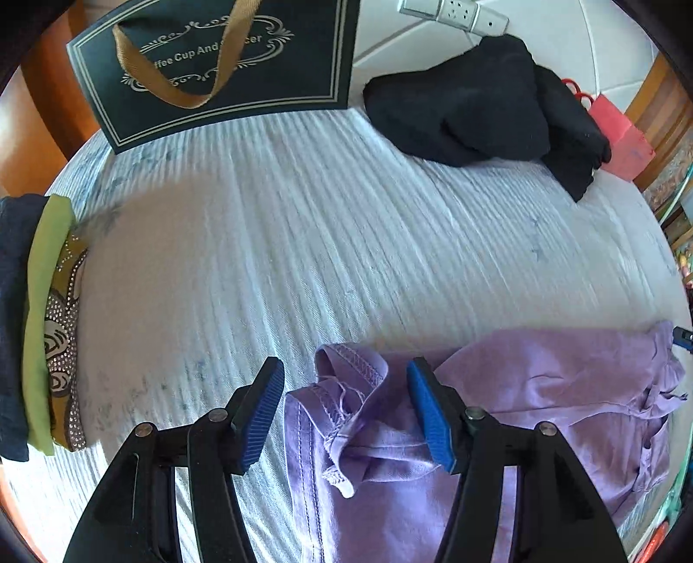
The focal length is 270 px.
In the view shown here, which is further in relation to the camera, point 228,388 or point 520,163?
point 520,163

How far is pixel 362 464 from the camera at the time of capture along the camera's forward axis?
100 millimetres

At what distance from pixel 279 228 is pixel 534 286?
196mm

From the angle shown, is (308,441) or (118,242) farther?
(118,242)

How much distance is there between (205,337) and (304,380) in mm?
64

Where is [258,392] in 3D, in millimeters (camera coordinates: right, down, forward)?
(-30, 35, 88)

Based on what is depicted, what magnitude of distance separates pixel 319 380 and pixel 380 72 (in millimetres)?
408

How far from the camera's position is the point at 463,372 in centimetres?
13.3

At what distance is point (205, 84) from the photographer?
16.4 centimetres

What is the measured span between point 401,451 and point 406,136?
0.748 ft

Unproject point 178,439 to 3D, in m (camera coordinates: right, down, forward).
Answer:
(-0.054, 0.048, 0.066)

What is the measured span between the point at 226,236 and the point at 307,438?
134 mm

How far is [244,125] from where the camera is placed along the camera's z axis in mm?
213

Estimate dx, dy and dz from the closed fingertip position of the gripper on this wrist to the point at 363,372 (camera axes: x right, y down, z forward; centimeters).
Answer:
(0.9, 0.0, -1.3)

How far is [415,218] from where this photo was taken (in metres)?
0.182

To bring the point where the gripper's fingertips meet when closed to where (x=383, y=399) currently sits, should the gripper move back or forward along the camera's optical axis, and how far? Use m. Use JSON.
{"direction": "back", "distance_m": 0.019}

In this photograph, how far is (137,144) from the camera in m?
0.198

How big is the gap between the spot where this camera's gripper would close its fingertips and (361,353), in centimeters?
1.3

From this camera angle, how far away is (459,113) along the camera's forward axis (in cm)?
15.9

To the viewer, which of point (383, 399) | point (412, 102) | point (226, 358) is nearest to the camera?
point (383, 399)

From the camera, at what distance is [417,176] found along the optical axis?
0.649 ft

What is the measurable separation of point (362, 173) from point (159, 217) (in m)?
0.166

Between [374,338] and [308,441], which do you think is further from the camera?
[374,338]

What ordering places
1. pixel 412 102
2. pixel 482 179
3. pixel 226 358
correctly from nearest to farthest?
pixel 226 358, pixel 412 102, pixel 482 179

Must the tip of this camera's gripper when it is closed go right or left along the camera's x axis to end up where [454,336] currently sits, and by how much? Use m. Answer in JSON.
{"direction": "right", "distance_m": 0.068}

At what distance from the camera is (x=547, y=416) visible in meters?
0.119

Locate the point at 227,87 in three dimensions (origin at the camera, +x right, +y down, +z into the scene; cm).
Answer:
(-10.9, -19.5, 17.7)
